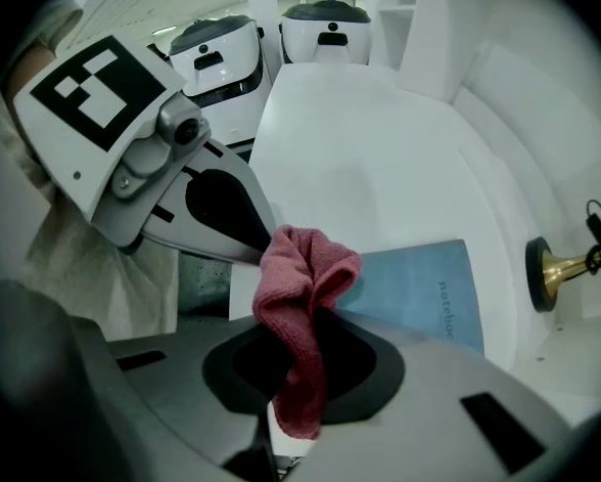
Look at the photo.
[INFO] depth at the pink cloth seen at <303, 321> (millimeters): 84
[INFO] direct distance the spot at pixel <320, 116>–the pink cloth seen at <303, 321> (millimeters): 308
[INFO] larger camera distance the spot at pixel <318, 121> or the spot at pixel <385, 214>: spot at pixel <318, 121>
